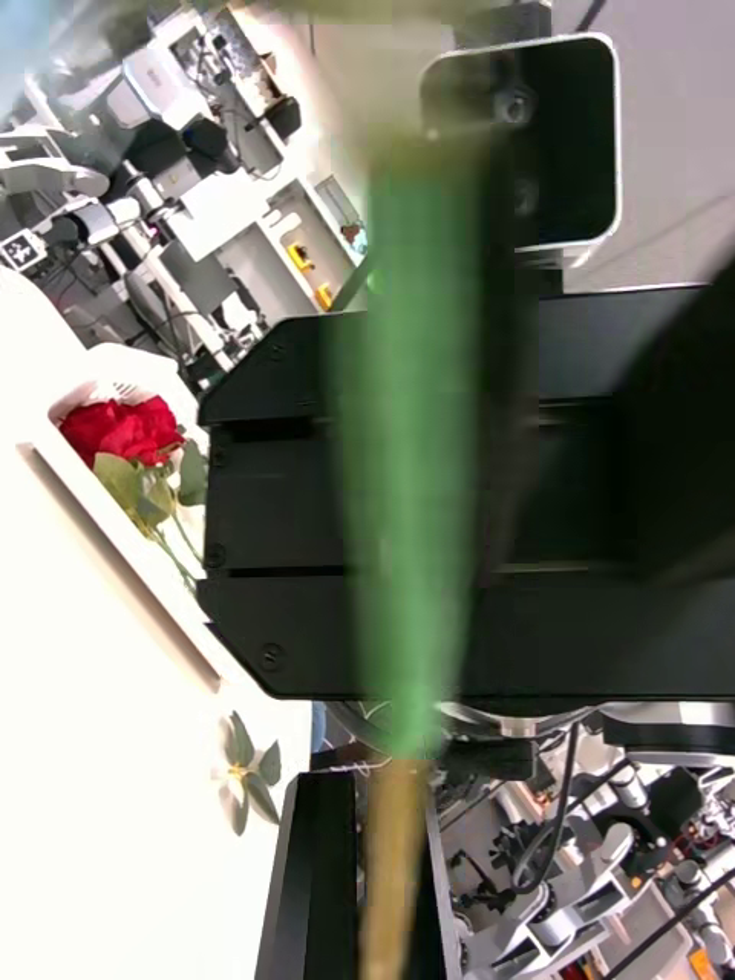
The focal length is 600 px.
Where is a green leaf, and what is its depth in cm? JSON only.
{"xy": [268, 767], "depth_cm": 58.0}
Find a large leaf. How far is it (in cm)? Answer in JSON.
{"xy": [192, 467], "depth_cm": 76.7}
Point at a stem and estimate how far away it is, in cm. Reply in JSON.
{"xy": [182, 525], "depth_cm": 76.4}
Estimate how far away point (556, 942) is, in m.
1.879
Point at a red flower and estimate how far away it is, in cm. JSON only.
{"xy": [152, 431], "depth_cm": 67.8}
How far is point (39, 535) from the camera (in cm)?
48.5
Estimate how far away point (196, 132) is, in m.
1.811
